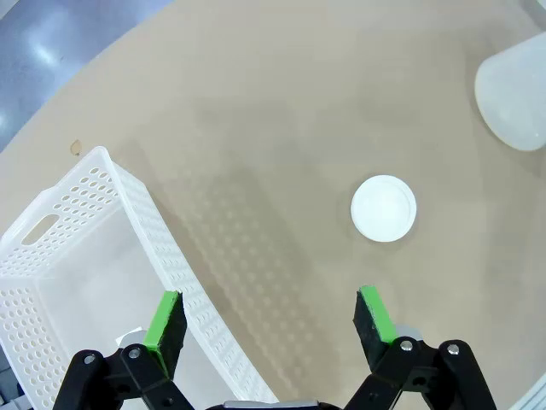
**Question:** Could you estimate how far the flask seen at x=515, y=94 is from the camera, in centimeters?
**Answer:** 19.5

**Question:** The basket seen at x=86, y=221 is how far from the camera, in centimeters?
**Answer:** 25.3

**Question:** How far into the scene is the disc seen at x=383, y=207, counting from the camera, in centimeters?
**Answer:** 23.9

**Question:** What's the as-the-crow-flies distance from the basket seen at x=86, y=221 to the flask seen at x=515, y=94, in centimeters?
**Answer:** 40.5

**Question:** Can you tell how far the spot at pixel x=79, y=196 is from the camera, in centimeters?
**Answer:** 21.8

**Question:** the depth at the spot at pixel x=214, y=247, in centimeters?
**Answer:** 25.5

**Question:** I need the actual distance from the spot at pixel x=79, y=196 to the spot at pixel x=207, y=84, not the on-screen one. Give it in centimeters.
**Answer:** 15.6

